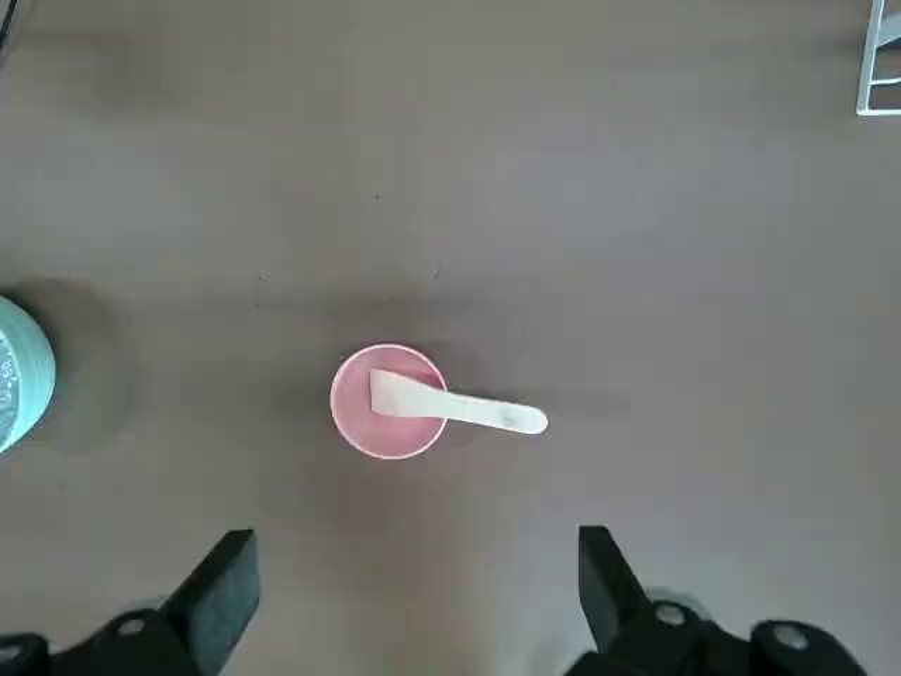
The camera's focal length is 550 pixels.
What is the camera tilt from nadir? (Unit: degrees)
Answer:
11
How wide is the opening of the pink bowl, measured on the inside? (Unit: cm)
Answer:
11
